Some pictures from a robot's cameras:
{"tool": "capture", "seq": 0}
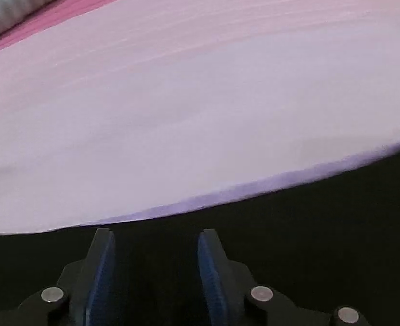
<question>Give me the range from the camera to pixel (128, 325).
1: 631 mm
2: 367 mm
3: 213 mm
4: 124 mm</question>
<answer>4: 124 mm</answer>
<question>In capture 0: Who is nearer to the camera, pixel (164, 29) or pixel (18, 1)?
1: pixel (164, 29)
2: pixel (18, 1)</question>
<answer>1: pixel (164, 29)</answer>
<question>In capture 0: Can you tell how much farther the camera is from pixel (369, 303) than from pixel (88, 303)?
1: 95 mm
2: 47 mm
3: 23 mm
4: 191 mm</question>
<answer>2: 47 mm</answer>
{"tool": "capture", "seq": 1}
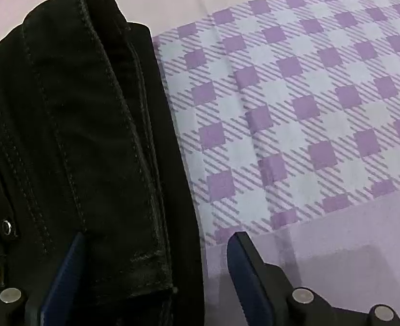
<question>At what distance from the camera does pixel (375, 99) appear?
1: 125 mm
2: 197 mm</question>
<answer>1: 125 mm</answer>
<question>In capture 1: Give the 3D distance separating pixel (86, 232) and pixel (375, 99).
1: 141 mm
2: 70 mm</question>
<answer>1: 141 mm</answer>
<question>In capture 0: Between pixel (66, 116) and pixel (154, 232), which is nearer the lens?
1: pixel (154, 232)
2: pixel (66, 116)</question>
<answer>1: pixel (154, 232)</answer>
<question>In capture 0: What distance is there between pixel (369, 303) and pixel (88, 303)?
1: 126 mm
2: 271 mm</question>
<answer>1: 126 mm</answer>
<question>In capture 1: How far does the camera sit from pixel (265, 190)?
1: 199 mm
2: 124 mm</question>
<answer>2: 124 mm</answer>
